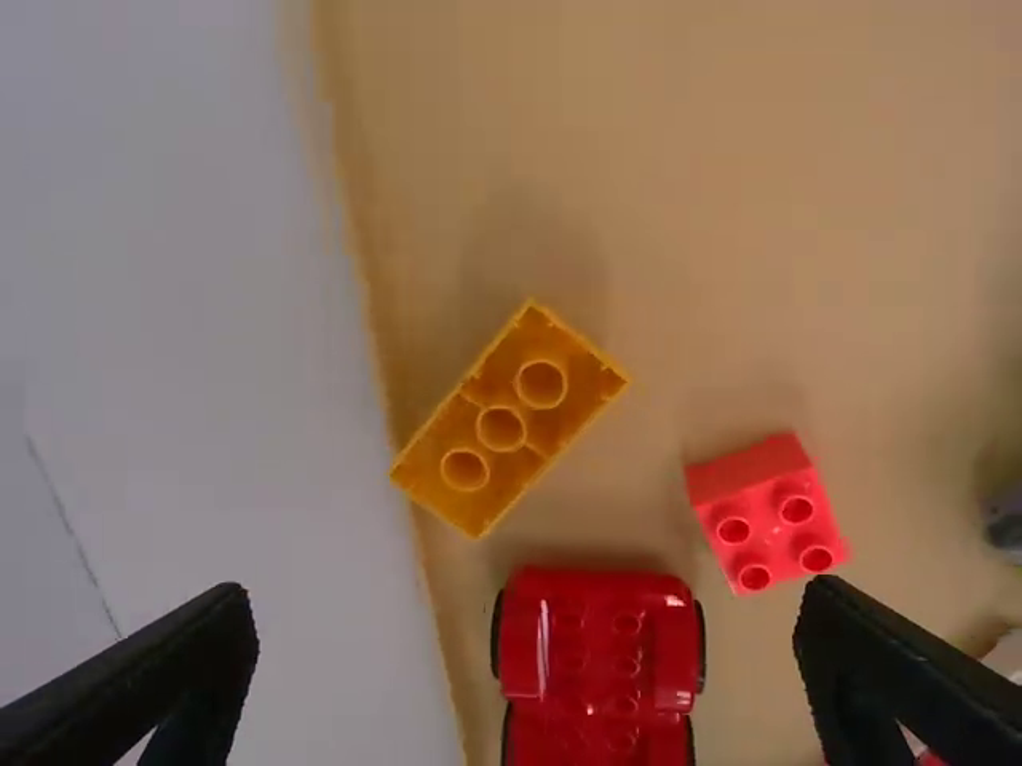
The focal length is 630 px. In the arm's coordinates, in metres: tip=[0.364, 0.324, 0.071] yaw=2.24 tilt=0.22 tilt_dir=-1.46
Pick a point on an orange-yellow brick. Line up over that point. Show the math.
Orange-yellow brick: pixel (510, 420)
Going straight down, the gripper lands at: (579, 434)
Offset right in the picture: about -0.019 m
Offset up in the picture: about 0.002 m
Picture right, in the arm's axes = (cos(yaw), sin(yaw)) = (cos(2.24), sin(2.24)) = (-0.620, 0.784)
Picture up, in the arm's axes = (-sin(yaw), cos(yaw)) = (-0.784, -0.620)
Move = offset right * picture right + offset up * picture up = -0.019 * (-0.620, 0.784) + 0.002 * (-0.784, -0.620) = (0.010, -0.016) m
Goal = tip + move = (0.364, 0.324) + (0.010, -0.016) = (0.374, 0.308) m
Distance to move = sqrt(0.010^2 + (-0.016)^2) = 0.019 m
Lined up before the move (within 0.02 m)? 0.019 < 0.02, so yes
